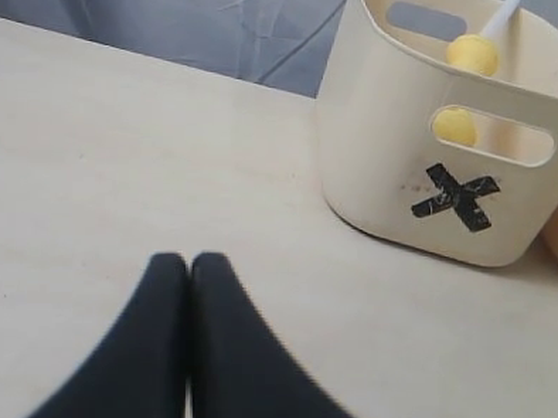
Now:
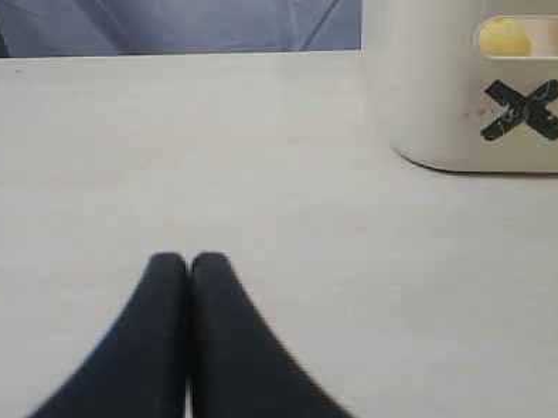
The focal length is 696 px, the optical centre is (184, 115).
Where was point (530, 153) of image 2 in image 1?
[450, 238]
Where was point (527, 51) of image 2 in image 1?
[472, 143]
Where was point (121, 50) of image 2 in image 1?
[81, 32]
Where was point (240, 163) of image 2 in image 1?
[179, 177]
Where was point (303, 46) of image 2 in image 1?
[259, 79]
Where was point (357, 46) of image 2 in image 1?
[312, 94]
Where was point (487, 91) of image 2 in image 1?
[428, 170]
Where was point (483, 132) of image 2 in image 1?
[414, 207]
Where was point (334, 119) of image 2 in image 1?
[277, 158]
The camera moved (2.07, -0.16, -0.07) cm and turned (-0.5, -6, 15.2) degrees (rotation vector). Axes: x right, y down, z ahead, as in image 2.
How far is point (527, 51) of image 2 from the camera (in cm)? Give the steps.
In image 1: (472, 143)
Lens distortion: small
Without the rotation = (472, 143) rotated by (0.5, 6, -15.2) degrees = (557, 48)
Shift in x = 557 - 527 = 30 px
Pixels from centre = 557 - 184 = 373 px
Depth = (focal length * move right - pixels from centre * move ahead) / shift = (696 * 2.07 - 373 * (-0.07)) / 30 = (1440.72 - (-26.11)) / 30 = 1466.83 / 30 = 48.9 cm
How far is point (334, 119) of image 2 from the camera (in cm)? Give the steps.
In image 1: (277, 158)
Lens distortion: small
Without the rotation = (277, 158) rotated by (0.5, 6, -15.2) degrees = (359, 117)
Shift in x = 359 - 334 = 25 px
Pixels from centre = 359 - 184 = 175 px
Depth = (focal length * move right - pixels from centre * move ahead) / shift = (696 * 2.07 - 175 * (-0.07)) / 25 = (1440.72 - (-12.25)) / 25 = 1452.97 / 25 = 58.1 cm
